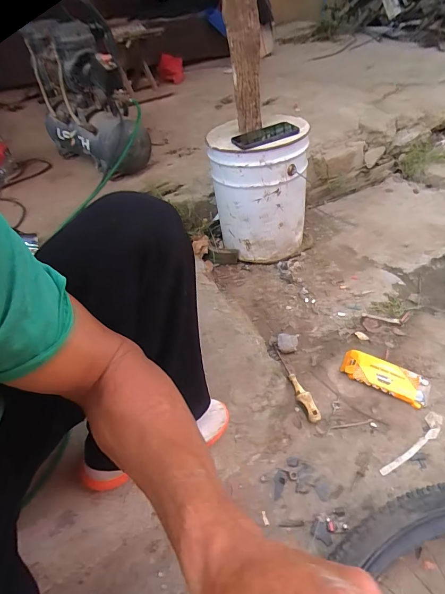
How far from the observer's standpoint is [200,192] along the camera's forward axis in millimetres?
1289

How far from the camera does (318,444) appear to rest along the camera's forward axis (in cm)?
72.8

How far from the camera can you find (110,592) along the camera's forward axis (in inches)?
22.95

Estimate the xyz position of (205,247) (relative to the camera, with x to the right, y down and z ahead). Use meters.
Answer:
(-0.053, -0.155, 1.121)

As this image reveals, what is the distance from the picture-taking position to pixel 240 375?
0.79 m

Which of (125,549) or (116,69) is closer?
(125,549)

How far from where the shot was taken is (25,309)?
0.25m

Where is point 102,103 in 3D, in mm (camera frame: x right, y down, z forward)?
(-386, -623, 1143)

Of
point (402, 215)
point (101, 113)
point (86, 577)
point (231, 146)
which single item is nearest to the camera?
point (86, 577)

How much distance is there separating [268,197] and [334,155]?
2.245 feet

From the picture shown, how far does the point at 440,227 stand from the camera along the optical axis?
4.397 ft

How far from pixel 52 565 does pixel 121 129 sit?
3.800ft

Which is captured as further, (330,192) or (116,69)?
(330,192)

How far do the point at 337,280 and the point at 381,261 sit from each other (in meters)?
0.19

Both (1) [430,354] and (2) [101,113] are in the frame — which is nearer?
(1) [430,354]

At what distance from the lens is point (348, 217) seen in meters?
1.36

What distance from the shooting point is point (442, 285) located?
1.08 meters

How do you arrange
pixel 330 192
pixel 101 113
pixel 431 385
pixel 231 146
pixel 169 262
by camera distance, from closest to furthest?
1. pixel 169 262
2. pixel 431 385
3. pixel 231 146
4. pixel 101 113
5. pixel 330 192

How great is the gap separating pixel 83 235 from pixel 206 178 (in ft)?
2.96

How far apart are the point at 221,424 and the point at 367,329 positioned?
48.2 cm

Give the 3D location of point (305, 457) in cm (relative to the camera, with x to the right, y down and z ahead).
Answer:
(16.7, 32.1, 71.1)

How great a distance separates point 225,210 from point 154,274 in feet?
2.31

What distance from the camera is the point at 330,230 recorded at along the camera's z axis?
1307mm
